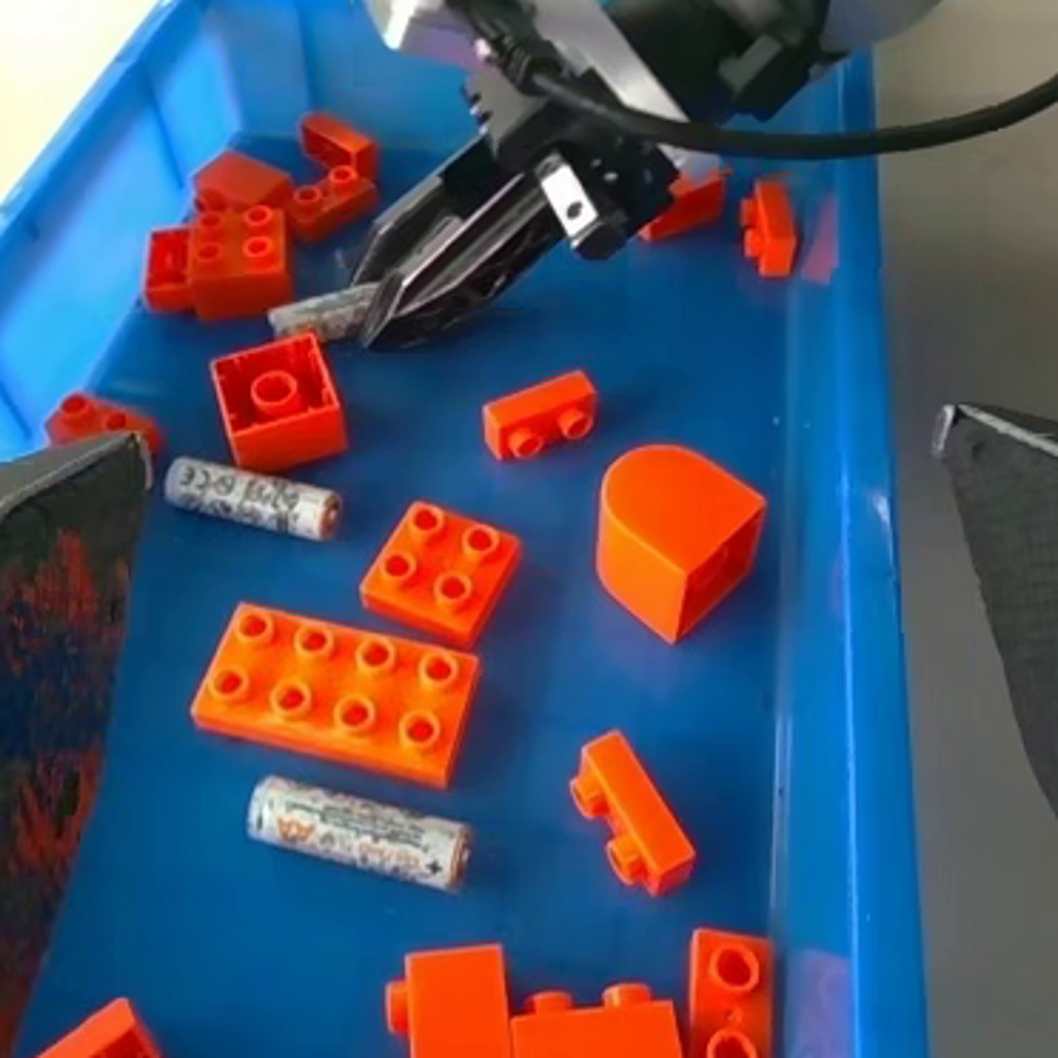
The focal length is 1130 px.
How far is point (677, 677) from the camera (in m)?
0.250
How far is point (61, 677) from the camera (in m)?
0.078
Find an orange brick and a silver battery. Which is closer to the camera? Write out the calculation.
Orange brick: pixel (315, 688), depth ≈ 24.7 cm
Silver battery: pixel (366, 834), depth ≈ 22.3 cm
Comparison: 22.3 < 24.7
Closer to the camera: silver battery
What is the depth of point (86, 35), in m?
0.460
